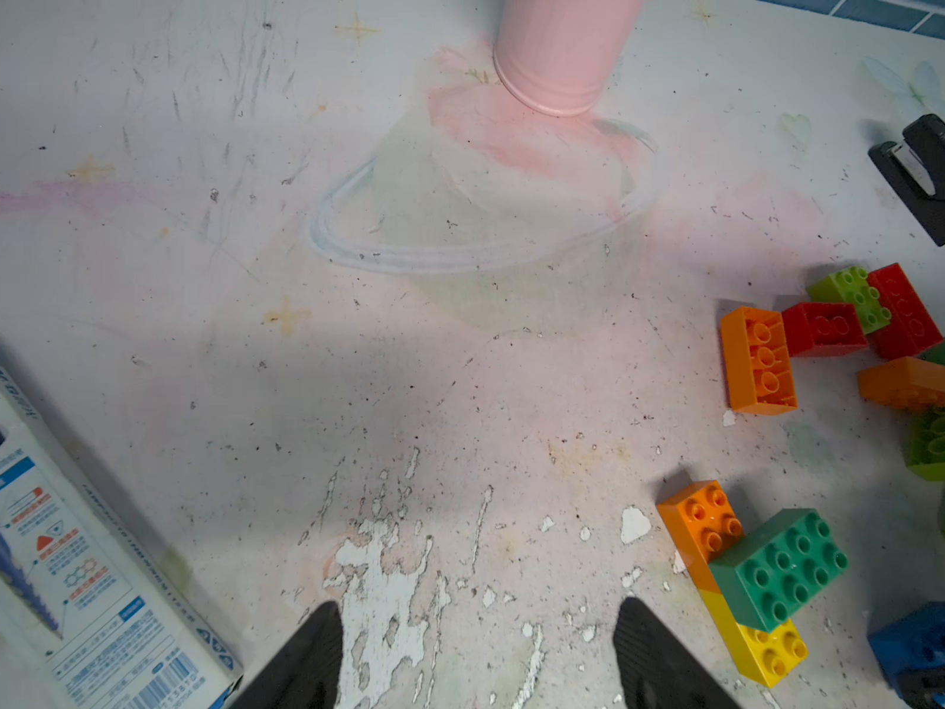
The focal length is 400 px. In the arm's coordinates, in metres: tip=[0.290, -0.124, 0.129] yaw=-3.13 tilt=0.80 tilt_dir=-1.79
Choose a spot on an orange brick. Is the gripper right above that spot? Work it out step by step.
Orange brick: pixel (703, 525)
Going straight down, the gripper lands at: (427, 555)
Error right in the image ≈ 0.151 m
Error up in the image ≈ 0.013 m
Image right, in the arm's axes = (cos(yaw), sin(yaw)) = (cos(-3.13), sin(-3.13)) = (-1.000, -0.012)
Image up, in the arm's axes = (-sin(yaw), cos(yaw)) = (0.012, -1.000)
Move = error right * image right + error up * image up = 0.151 * (-1.000, -0.012) + 0.013 * (0.012, -1.000) = (-0.151, -0.015) m
Goal = tip + move = (0.290, -0.124) + (-0.151, -0.015) = (0.139, -0.139) m
Length of the move = sqrt((-0.151)^2 + (-0.015)^2) = 0.152 m
Lined up (within 0.02 m)? 0.152 >= 0.02, so no
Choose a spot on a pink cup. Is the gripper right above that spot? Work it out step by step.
Pink cup: pixel (561, 40)
Going straight down, the gripper lands at: (427, 555)
Error right in the image ≈ 0.071 m
Error up in the image ≈ 0.295 m
Image right, in the arm's axes = (cos(yaw), sin(yaw)) = (cos(-3.13), sin(-3.13)) = (-1.000, -0.012)
Image up, in the arm's axes = (-sin(yaw), cos(yaw)) = (0.012, -1.000)
Move = error right * image right + error up * image up = 0.071 * (-1.000, -0.012) + 0.295 * (0.012, -1.000) = (-0.067, -0.296) m
Goal = tip + move = (0.290, -0.124) + (-0.067, -0.296) = (0.223, -0.420) m
Length of the move = sqrt((-0.067)^2 + (-0.296)^2) = 0.303 m
Lined up (within 0.02 m)? 0.303 >= 0.02, so no
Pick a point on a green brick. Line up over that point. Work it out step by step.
Green brick: pixel (778, 567)
Going straight down, the gripper lands at: (427, 555)
Error right in the image ≈ 0.172 m
Error up in the image ≈ -0.005 m
Image right, in the arm's axes = (cos(yaw), sin(yaw)) = (cos(-3.13), sin(-3.13)) = (-1.000, -0.012)
Image up, in the arm's axes = (-sin(yaw), cos(yaw)) = (0.012, -1.000)
Move = error right * image right + error up * image up = 0.172 * (-1.000, -0.012) + (-0.005) * (0.012, -1.000) = (-0.172, 0.003) m
Goal = tip + move = (0.290, -0.124) + (-0.172, 0.003) = (0.118, -0.121) m
Length of the move = sqrt((-0.172)^2 + 0.003^2) = 0.172 m
Lined up already (within 0.02 m)? 0.172 >= 0.02, so no
